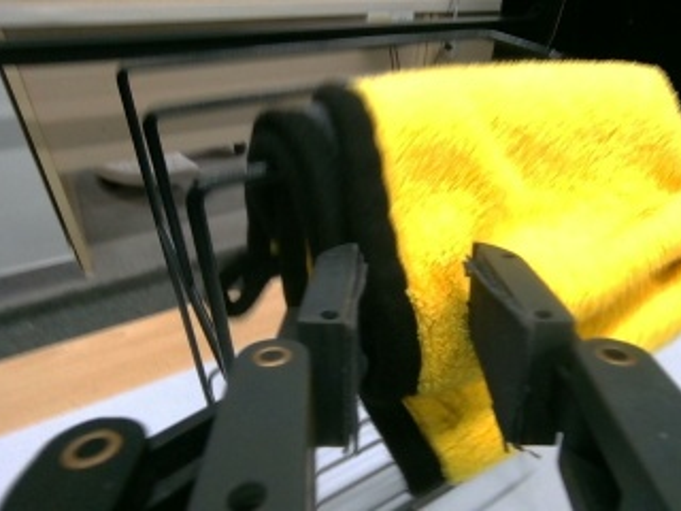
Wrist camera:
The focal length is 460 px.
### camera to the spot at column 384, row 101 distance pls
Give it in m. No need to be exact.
Maybe 0.12 m.

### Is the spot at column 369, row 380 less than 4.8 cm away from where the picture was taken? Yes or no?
No

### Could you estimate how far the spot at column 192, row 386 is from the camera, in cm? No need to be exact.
Around 38 cm.

